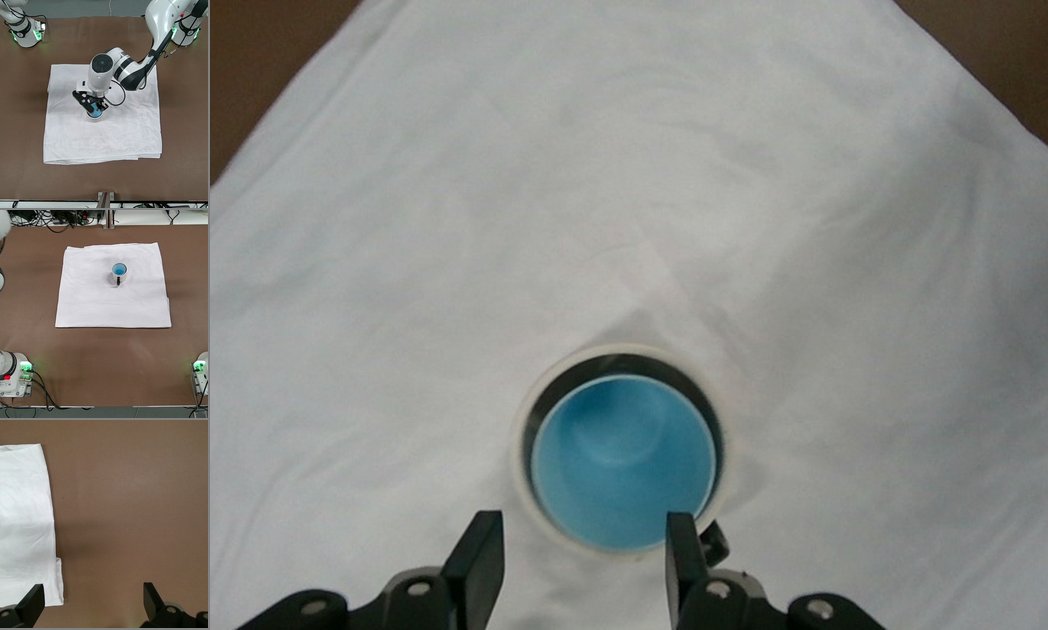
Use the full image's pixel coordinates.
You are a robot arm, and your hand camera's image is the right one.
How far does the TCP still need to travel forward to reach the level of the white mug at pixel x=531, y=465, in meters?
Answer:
~0.067 meters
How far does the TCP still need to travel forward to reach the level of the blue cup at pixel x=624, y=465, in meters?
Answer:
~0.129 meters
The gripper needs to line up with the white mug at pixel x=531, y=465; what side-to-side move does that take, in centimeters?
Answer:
Left 2.5 centimeters
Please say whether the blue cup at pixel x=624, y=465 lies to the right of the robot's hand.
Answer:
Yes
